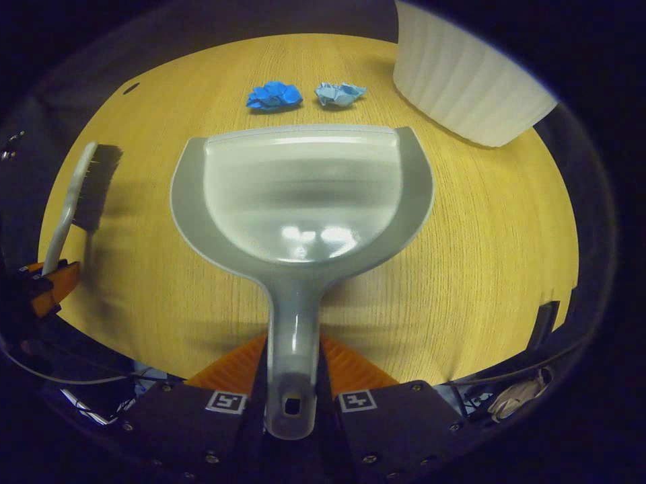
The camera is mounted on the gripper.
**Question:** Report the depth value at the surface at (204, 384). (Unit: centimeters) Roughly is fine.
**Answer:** around 7 cm

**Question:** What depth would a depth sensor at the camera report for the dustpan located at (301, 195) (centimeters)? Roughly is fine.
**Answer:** around 16 cm

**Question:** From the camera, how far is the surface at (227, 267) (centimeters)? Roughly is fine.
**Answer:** around 12 cm

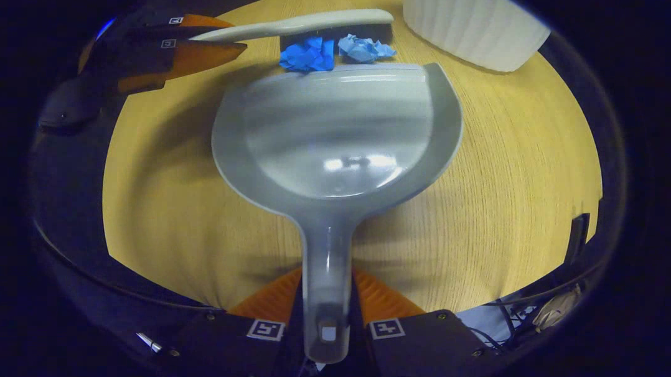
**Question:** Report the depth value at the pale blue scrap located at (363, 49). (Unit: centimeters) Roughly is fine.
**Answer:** around 15 cm

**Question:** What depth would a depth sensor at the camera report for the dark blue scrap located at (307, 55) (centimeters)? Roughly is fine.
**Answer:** around 15 cm

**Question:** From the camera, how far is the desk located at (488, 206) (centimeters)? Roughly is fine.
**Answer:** around 13 cm

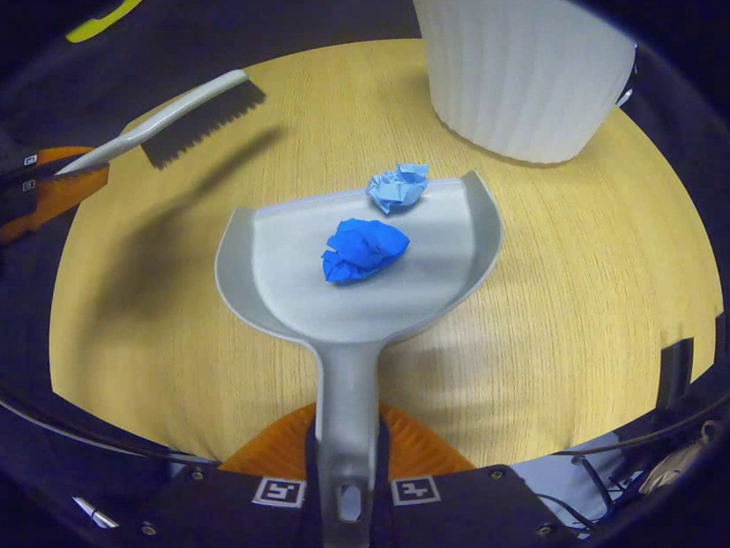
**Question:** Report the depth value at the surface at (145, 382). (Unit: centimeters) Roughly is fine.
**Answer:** around 22 cm

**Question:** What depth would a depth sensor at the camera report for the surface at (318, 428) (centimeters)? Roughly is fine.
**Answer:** around 10 cm

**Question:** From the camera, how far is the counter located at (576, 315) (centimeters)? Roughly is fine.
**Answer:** around 18 cm

